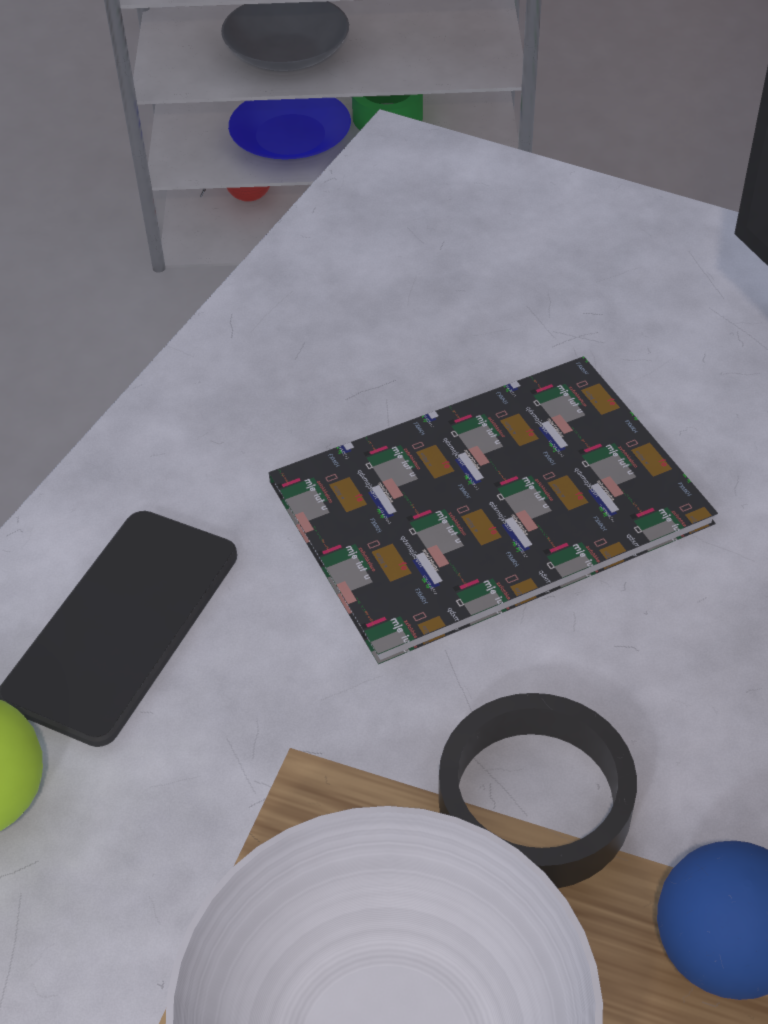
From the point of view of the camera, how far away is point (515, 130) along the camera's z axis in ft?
7.175

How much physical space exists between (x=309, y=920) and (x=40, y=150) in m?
2.011

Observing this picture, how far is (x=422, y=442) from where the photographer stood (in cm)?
86.3

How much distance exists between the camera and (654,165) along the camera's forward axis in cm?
236.9

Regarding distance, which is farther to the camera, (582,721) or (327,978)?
(582,721)

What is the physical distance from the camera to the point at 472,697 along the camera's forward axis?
757 mm

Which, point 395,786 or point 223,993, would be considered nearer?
point 223,993

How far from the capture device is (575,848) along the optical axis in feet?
2.208

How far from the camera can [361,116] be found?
217.3 centimetres

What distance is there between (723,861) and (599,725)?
0.359 ft

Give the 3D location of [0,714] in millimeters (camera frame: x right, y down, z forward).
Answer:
(-180, 95, 689)

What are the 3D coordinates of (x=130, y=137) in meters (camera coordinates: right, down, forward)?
(-0.353, -0.521, 2.041)

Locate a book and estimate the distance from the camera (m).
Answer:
(486, 506), 0.829 m

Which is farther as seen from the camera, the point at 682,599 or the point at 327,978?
the point at 682,599

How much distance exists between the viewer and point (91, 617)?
2.579 feet

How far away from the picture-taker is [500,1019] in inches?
25.11

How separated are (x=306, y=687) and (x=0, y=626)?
0.172 metres

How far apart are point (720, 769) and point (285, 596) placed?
0.811 ft
